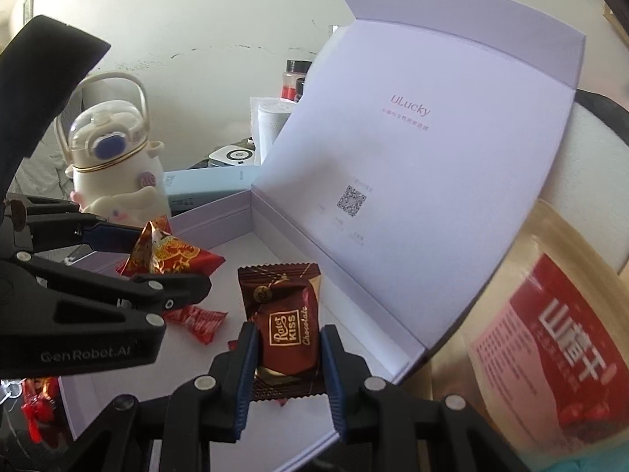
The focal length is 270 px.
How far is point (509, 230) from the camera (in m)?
0.125
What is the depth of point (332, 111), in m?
0.213
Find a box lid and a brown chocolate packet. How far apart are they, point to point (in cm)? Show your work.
Box lid: at (411, 158), depth ≈ 16.8 cm
Brown chocolate packet: at (280, 295), depth ≈ 13.1 cm
Offset across the image ≈ 12.6 cm
Depth offset = 16.8 − 13.1 = 3.7 cm
Straight-line distance = √(offset across the image² + depth offset²) = √(12.6² + 3.7²) = 13.1 cm
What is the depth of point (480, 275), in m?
0.137
